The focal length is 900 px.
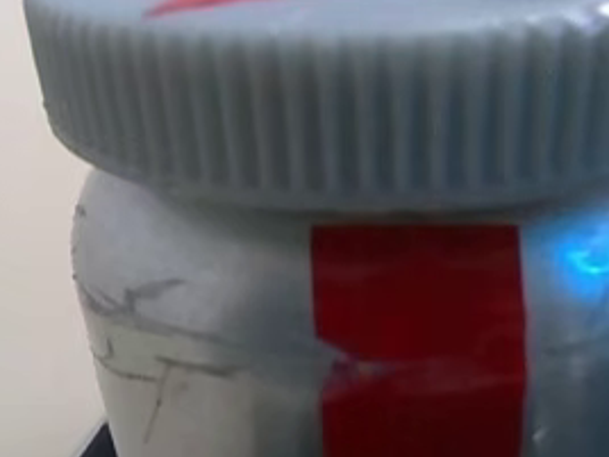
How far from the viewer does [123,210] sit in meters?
0.068

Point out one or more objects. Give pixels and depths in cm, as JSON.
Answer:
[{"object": "grey ribbed cap", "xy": [414, 26], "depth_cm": 5.2}]

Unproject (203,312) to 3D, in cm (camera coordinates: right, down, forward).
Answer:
(-0.7, 0.6, 6.3)

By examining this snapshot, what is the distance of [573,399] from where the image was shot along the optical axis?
0.062 metres

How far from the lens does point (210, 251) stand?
6.3cm

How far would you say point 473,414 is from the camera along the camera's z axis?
61 mm

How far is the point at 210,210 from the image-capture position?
6.2cm

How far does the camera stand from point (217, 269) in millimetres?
62

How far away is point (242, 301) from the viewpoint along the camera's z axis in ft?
0.203

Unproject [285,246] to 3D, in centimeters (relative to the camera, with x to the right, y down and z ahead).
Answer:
(-0.1, 0.1, 6.0)

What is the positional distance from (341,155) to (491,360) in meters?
0.017

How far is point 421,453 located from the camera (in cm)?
6.2

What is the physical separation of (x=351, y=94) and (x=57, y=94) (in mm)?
23
